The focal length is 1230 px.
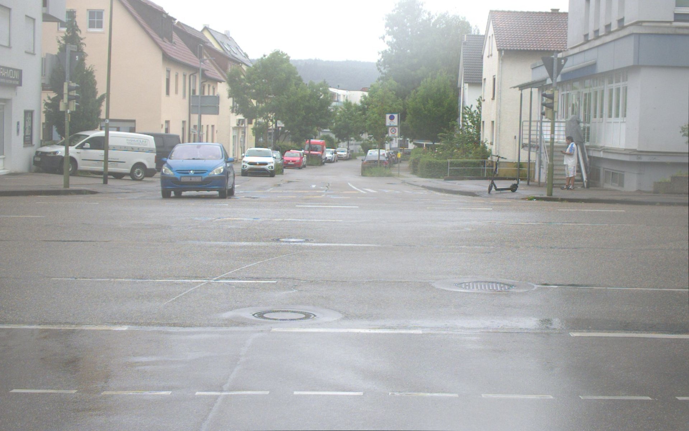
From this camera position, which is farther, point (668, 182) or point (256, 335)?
point (668, 182)

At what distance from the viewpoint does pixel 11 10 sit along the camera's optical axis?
1622 inches

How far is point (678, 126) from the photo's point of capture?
122ft

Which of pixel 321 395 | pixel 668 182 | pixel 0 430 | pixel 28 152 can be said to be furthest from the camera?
pixel 28 152

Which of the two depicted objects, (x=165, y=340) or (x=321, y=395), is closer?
(x=321, y=395)

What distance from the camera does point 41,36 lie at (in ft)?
153

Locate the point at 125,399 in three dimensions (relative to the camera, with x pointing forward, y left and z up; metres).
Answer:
(8.86, 1.56, -1.35)

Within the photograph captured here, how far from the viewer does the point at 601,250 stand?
20.0m

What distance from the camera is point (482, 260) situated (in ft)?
60.0

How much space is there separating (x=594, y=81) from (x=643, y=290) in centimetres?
3351

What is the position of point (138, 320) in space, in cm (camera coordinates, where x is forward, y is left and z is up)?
(1316, 218, -116)

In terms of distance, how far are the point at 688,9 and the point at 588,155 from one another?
5521 mm

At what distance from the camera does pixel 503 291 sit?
50.5ft

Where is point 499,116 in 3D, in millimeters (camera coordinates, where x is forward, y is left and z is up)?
(77650, -9953, 5963)

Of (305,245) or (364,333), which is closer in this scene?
(364,333)

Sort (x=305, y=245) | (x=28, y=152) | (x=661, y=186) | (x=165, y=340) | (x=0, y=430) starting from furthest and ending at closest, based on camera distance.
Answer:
1. (x=28, y=152)
2. (x=661, y=186)
3. (x=305, y=245)
4. (x=165, y=340)
5. (x=0, y=430)

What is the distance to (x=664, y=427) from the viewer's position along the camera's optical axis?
806 centimetres

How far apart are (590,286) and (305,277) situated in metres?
3.77

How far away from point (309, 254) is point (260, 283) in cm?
309

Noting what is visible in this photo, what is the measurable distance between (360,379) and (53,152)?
125ft

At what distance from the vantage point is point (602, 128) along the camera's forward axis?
4568 cm

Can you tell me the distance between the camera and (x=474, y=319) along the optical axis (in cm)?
1330

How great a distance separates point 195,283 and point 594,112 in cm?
3430
